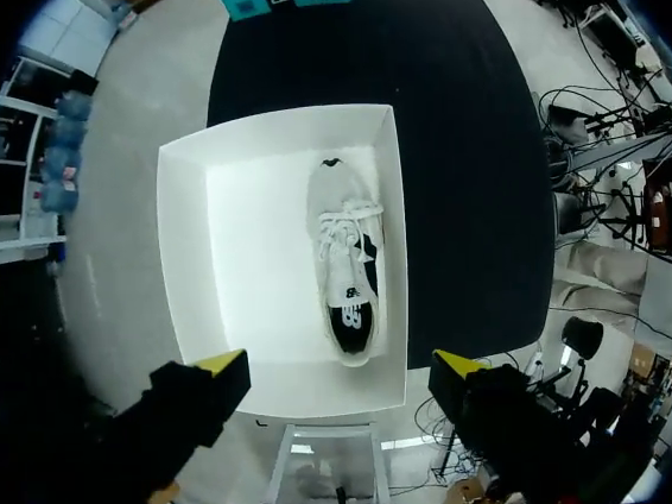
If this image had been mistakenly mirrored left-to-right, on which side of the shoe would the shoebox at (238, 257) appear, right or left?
right
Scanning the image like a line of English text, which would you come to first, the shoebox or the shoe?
the shoebox
